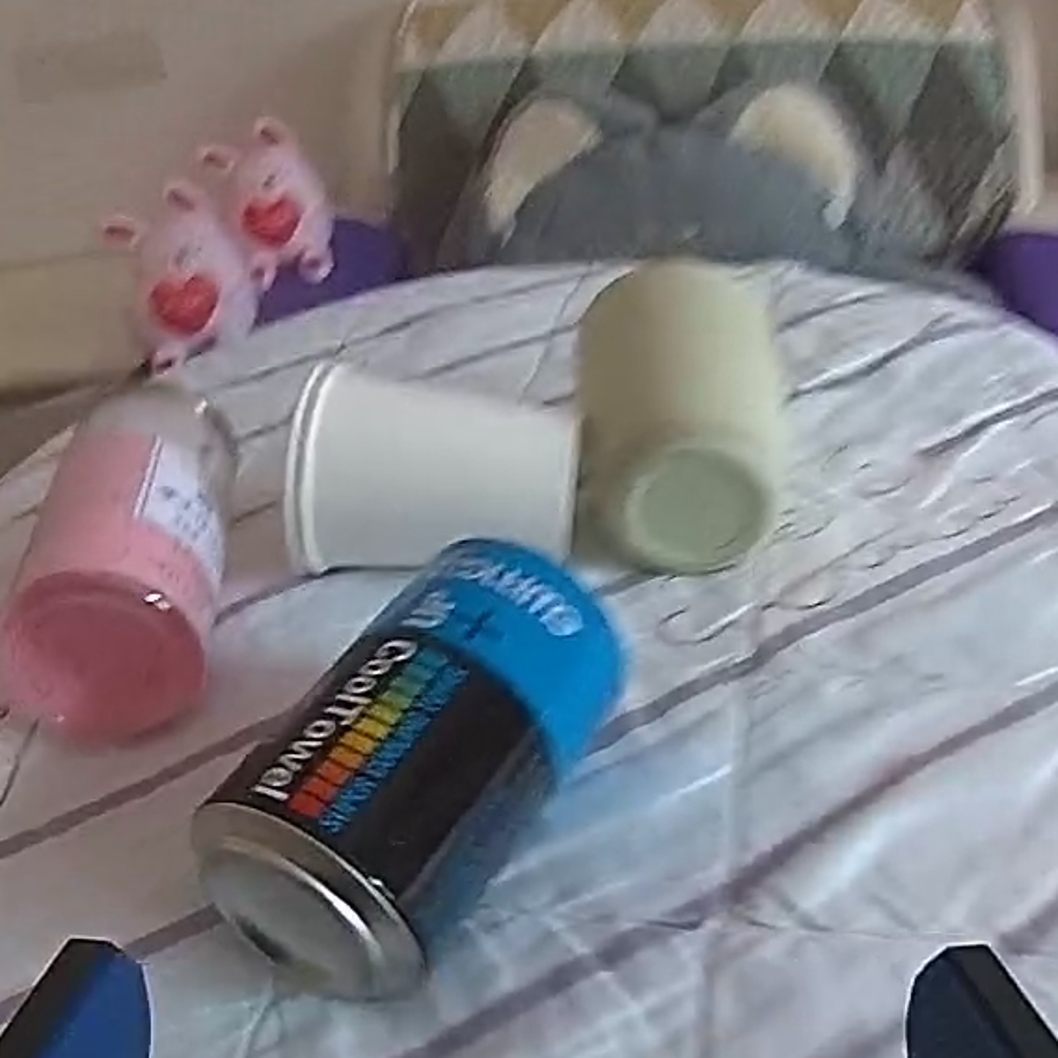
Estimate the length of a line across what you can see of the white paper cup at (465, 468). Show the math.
Physical span ≈ 9.4 cm
Edges: (284, 468), (576, 468)
Span in pixels = 576 - 284 = 292 px
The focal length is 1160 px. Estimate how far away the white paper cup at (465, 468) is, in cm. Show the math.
Depth = focal length · physical span / span in pixels = 1160 · 9.4 / 292 = 37.3 cm
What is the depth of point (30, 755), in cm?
34.4
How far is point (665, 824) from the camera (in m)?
0.30
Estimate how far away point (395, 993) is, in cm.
25.3
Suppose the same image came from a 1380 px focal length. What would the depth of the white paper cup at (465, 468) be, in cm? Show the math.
Depth = focal length · physical span / span in pixels = 1380 · 9.4 / 292 = 44.4 cm
